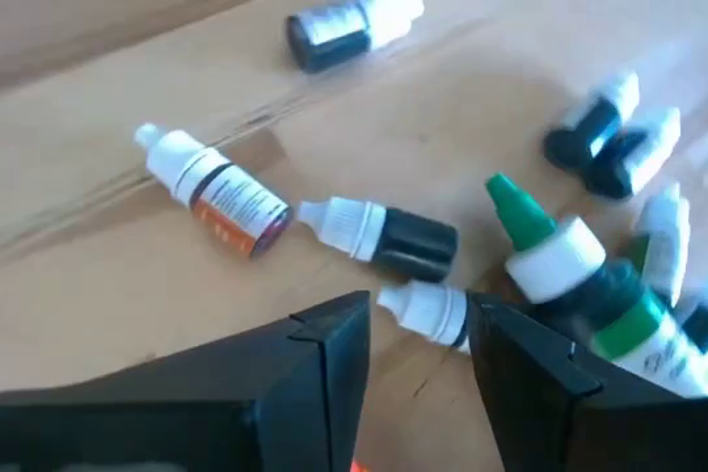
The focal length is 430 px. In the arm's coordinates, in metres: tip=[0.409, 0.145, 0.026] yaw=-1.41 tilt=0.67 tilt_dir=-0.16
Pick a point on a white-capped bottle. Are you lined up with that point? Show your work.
White-capped bottle: at (430, 312)
Spot straight below the gripper: (407, 316)
Error right in the image ≈ 0.006 m
Error up in the image ≈ 0.002 m
Image right, in the arm's axes = (cos(yaw), sin(yaw)) = (cos(-1.41), sin(-1.41)) = (0.160, -0.987)
Image up, in the arm's axes = (-sin(yaw), cos(yaw)) = (0.987, 0.160)
Move = error right × image right + error up × image up = 0.006 × (0.160, -0.987) + 0.002 × (0.987, 0.160) = (0.003, -0.006) m
Target = tip + move = (0.409, 0.145) + (0.003, -0.006) = (0.412, 0.139) m
Distance to move = √(0.003² + (-0.006)²) = 0.007 m
Lined up (within 0.02 m)? 0.007 < 0.02, so yes
